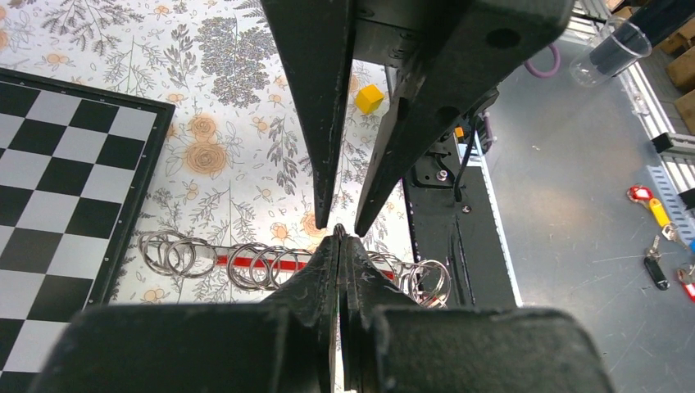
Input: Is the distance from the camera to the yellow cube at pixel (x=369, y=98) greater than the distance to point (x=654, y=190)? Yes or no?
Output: No
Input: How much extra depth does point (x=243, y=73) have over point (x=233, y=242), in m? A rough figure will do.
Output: 0.09 m
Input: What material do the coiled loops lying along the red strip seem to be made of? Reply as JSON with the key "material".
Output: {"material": "metal"}
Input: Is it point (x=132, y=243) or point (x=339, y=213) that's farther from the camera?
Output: Point (x=339, y=213)
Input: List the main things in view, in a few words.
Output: Gripper, checkered board, yellow cube, wire rings, keys, clear cup
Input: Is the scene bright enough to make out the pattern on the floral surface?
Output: Yes, the scene is brightly lit and the floral pattern shows clearly.
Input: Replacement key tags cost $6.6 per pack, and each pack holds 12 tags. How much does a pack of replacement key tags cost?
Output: A pack of replacement key tags costs $6.6.
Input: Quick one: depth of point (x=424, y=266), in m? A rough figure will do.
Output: 0.40 m
